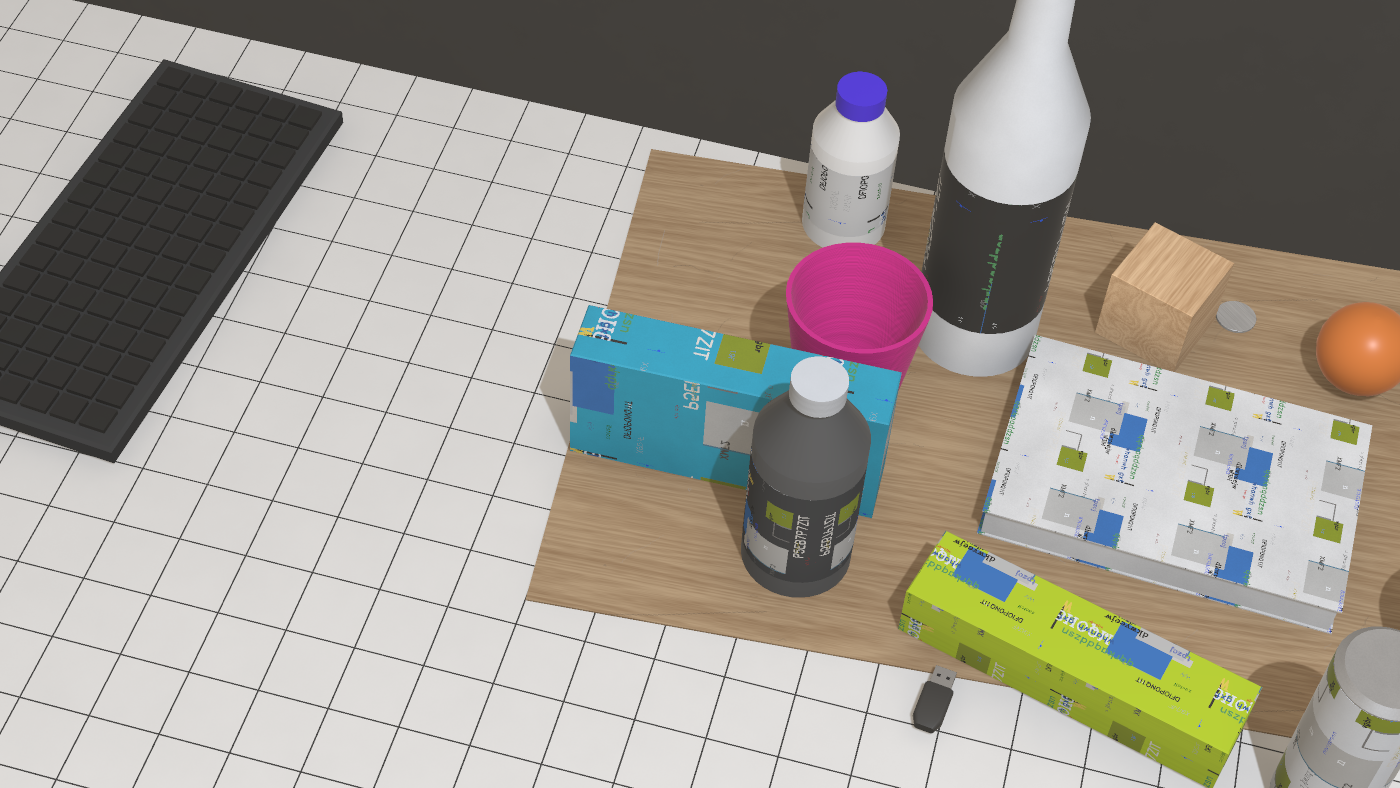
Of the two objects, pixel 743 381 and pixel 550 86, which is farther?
pixel 550 86

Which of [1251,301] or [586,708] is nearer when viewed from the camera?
[586,708]

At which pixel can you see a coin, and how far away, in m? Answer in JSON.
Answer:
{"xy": [1236, 317], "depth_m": 1.365}

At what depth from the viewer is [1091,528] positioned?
1233mm

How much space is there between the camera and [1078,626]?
117.2 cm

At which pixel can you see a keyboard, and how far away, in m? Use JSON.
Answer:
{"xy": [146, 251], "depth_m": 1.343}

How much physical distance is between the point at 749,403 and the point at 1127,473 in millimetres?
229

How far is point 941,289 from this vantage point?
128.8cm

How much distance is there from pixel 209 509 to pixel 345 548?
0.08 m

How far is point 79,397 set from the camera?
1271 millimetres

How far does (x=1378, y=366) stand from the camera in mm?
1293

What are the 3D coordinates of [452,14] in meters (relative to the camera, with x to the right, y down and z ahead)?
(-0.212, -0.325, 1.876)

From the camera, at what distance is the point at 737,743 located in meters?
1.16

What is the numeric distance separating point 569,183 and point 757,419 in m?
0.32

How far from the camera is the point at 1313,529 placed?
124.0cm

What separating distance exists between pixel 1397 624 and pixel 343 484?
1.973ft

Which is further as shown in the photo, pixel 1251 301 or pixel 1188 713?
pixel 1251 301

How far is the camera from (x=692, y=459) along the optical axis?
125.6 centimetres

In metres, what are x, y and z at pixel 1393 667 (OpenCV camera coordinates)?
(0.333, 0.131, 1.054)
